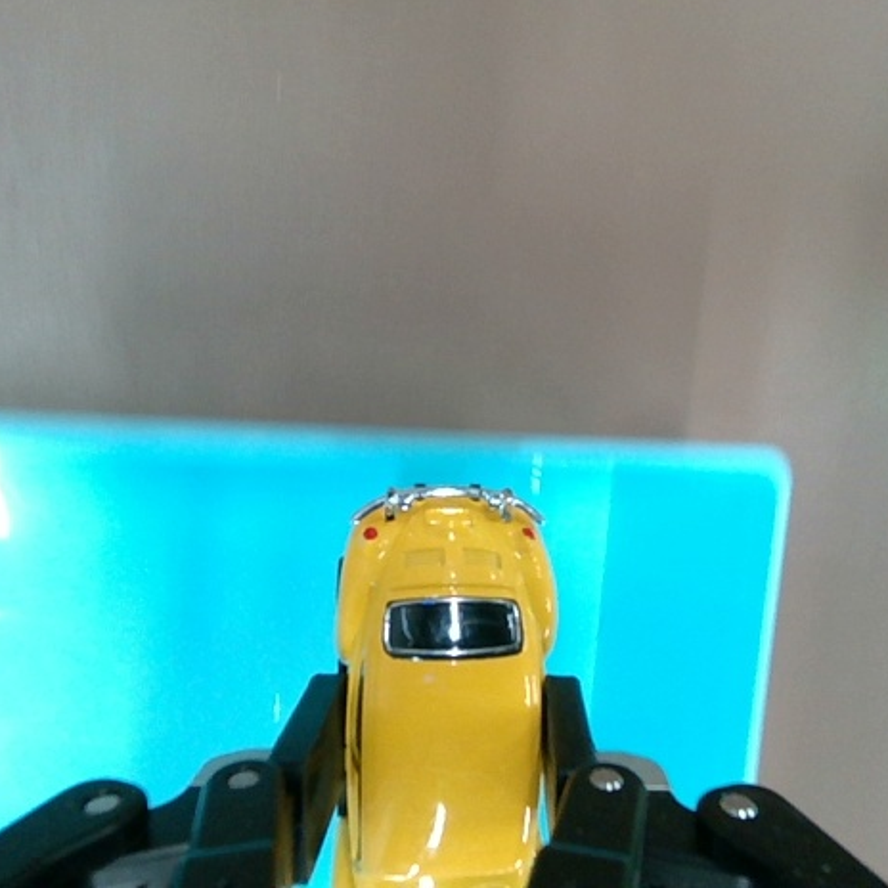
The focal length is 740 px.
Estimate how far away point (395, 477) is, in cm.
28.4
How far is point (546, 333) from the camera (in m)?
0.31
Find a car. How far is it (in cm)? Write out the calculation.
Location: (448, 590)
Opposite edges: (346, 686), (541, 688)
Apparent size = sqrt((541 - 346)**2 + (688 - 686)**2) = 195 px
Real size ~ 3.8 cm
Distance from the camera = focal length * real size / apparent size = 740 * 3.8 / 195 = 14.4 cm
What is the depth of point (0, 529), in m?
0.23
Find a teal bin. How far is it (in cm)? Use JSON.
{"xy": [104, 592], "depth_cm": 24.9}
